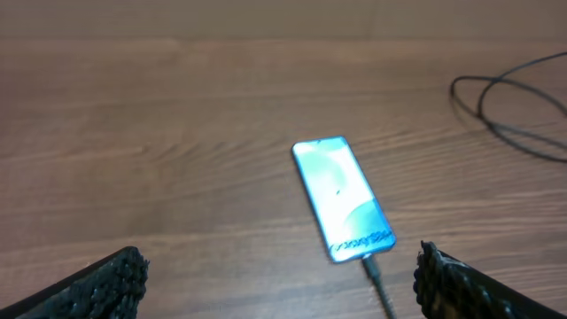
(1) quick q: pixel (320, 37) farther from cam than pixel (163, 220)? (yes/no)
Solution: Yes
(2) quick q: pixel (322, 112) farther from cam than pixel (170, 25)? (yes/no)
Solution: No
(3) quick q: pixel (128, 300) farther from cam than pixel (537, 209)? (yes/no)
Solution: No
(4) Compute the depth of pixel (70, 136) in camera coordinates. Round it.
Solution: Approx. 14 inches
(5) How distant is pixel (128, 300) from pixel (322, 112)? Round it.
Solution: Approx. 15 inches
